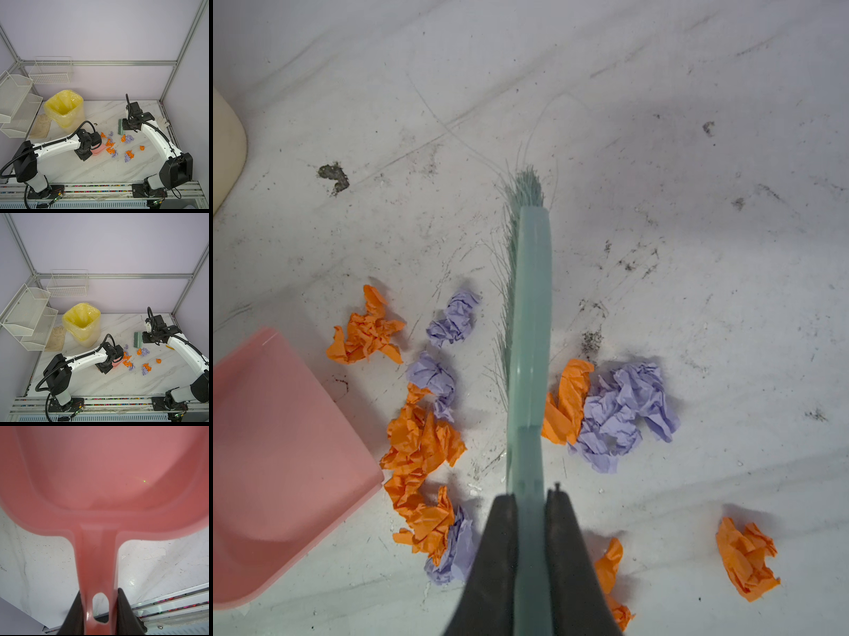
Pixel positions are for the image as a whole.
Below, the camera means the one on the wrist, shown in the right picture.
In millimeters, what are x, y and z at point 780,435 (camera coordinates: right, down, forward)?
(172, 75, 250)

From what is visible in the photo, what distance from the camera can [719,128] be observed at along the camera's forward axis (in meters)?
0.26

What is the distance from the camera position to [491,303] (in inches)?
11.11

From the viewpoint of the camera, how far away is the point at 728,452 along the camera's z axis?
0.838 feet

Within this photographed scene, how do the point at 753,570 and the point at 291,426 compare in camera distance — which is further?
the point at 291,426

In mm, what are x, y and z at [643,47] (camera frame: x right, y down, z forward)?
(84, -192, 266)

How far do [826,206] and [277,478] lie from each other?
458 mm

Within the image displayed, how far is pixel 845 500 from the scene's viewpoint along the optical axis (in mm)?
244

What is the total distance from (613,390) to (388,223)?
0.716 ft

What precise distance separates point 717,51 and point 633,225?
0.13 metres

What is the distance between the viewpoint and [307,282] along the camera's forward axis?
307 millimetres

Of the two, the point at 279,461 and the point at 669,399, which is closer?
the point at 669,399

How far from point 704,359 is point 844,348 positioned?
0.09m

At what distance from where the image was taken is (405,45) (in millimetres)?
294

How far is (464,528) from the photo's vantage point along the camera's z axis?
0.28 metres

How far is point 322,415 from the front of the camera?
297 millimetres

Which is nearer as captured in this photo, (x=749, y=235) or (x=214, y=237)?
(x=749, y=235)

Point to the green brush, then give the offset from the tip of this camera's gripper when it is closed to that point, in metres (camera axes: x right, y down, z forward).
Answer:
(528, 330), offset (0.001, -0.044, 0.009)
